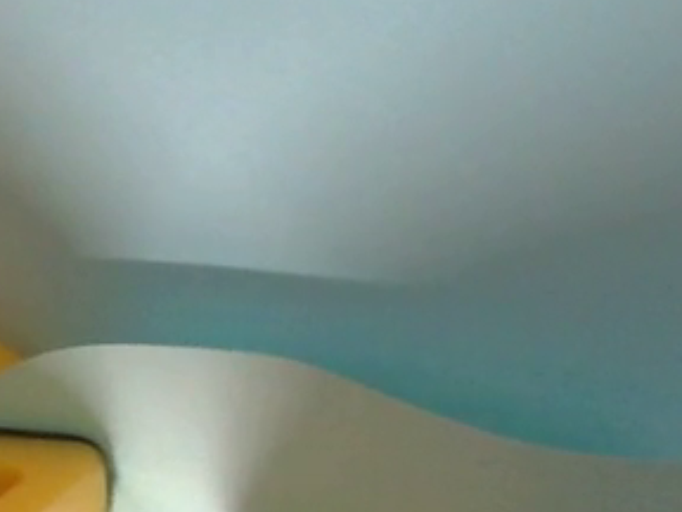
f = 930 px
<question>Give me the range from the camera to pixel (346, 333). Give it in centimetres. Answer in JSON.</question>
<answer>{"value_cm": 8.0}</answer>
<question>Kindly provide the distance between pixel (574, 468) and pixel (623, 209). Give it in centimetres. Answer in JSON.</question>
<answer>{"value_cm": 2.0}</answer>
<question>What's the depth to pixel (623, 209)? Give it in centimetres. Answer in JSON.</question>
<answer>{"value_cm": 6.5}</answer>
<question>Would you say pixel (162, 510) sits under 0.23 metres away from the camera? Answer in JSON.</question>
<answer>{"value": true}</answer>
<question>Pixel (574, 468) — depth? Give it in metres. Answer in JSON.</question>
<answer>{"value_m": 0.071}</answer>
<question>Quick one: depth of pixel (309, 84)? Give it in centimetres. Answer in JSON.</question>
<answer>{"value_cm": 7.6}</answer>
